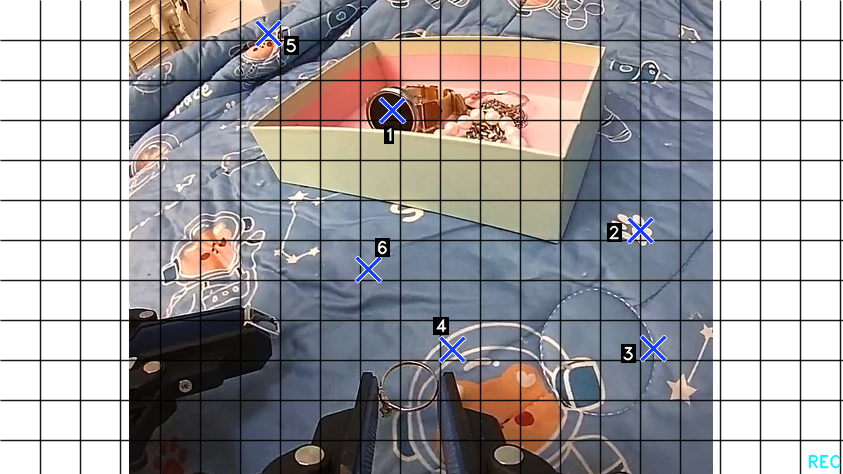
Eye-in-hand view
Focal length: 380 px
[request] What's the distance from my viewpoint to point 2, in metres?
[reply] 0.164
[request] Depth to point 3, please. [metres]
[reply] 0.127
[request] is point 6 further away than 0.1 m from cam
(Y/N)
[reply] Y
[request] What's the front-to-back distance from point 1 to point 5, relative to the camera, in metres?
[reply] 0.187
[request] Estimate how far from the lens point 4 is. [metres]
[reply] 0.144
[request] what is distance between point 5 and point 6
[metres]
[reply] 0.431
